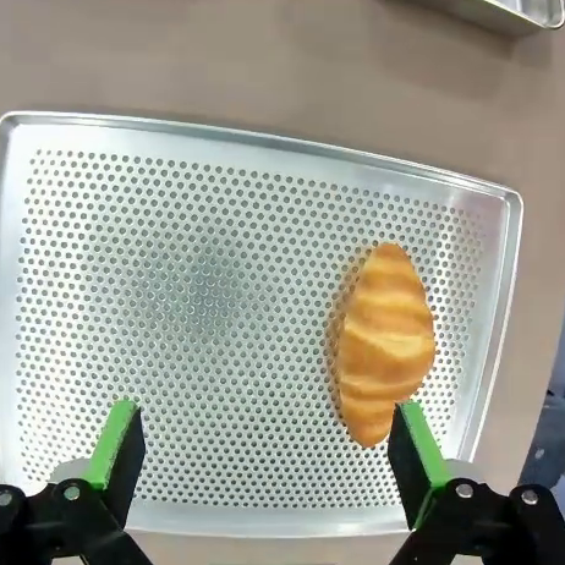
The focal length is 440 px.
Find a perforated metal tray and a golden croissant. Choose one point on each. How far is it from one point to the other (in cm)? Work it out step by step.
Perforated metal tray: pixel (169, 264), depth ≈ 29.8 cm
Golden croissant: pixel (385, 339), depth ≈ 27.5 cm
Difference in the image plane ≈ 15.1 cm
Depth difference = 29.8 - 27.5 = 2.3 cm
Total distance = sqrt(difference in the image plane^2 + depth difference^2) = sqrt(15.1^2 + 2.3^2) = 15.3 cm
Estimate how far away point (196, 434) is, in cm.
31.4
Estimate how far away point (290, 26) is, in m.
0.286
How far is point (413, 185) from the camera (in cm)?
31.2
